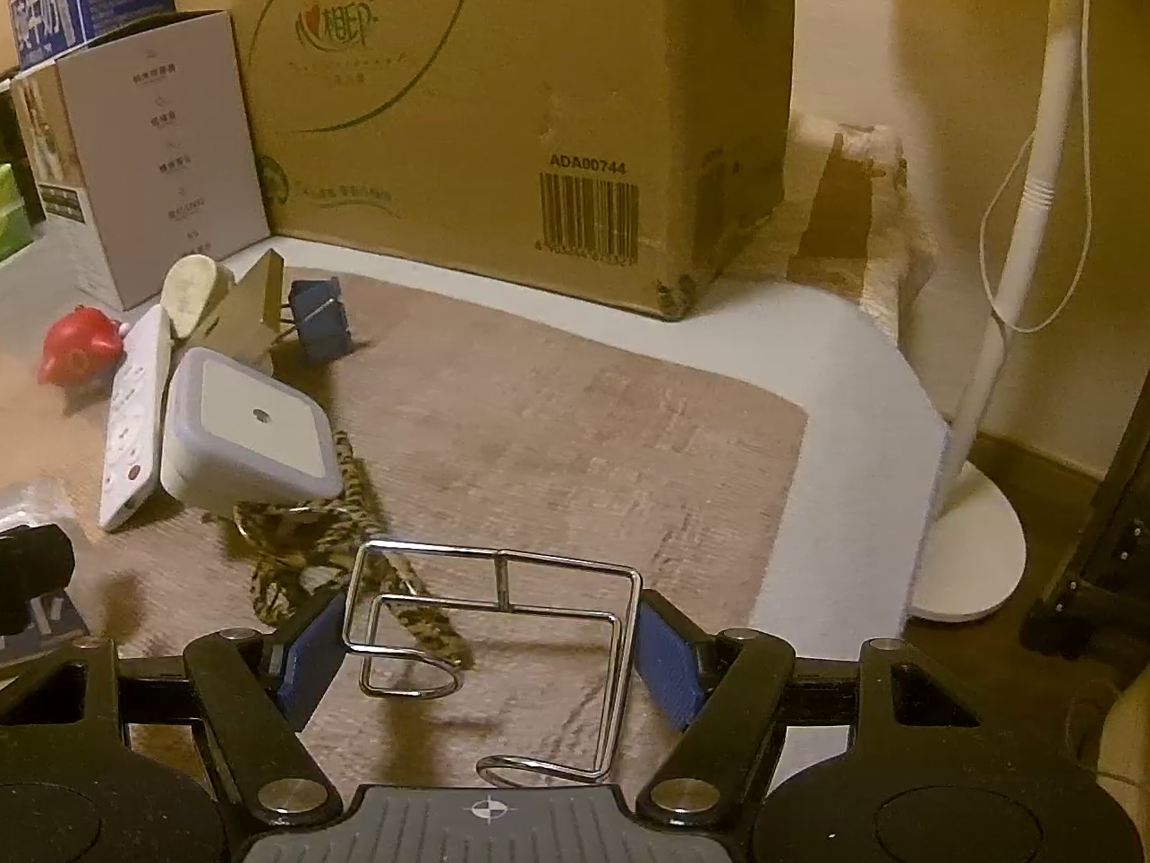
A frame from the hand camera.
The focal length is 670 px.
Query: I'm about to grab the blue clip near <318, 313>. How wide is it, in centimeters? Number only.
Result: 2.6
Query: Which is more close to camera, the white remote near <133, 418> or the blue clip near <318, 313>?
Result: white remote
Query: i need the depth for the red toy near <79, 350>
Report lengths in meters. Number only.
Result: 0.301
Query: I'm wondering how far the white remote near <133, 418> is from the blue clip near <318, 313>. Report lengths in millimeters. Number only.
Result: 100
